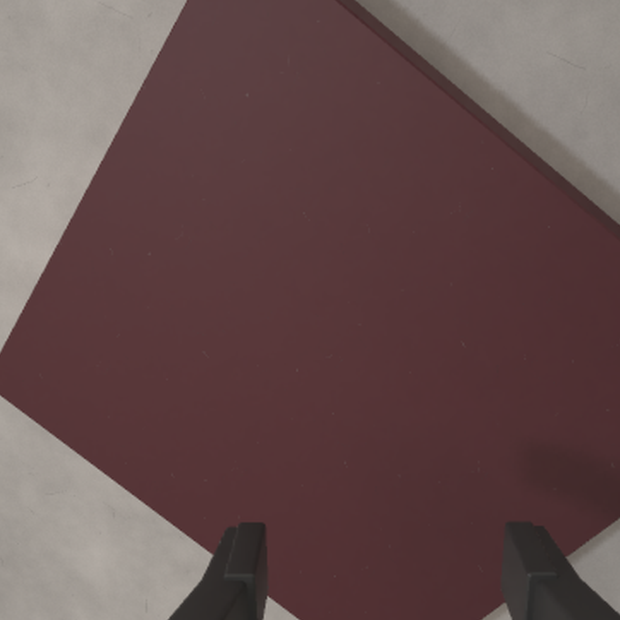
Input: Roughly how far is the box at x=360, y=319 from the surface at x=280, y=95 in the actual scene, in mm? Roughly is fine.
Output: Roughly 88 mm
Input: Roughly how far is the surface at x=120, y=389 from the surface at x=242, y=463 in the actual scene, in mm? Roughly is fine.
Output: Roughly 65 mm
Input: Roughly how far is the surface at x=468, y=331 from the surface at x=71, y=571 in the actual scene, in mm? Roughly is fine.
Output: Roughly 314 mm
